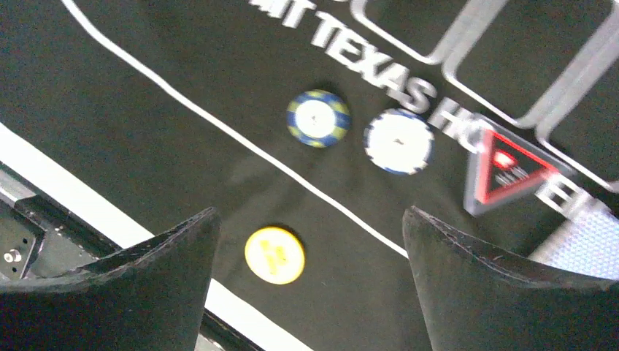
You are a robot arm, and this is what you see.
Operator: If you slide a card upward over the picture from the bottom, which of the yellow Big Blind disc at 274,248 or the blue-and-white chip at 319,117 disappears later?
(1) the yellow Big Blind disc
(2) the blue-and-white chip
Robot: 2
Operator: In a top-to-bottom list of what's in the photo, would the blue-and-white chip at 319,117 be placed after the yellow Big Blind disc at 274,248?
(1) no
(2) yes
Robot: 1
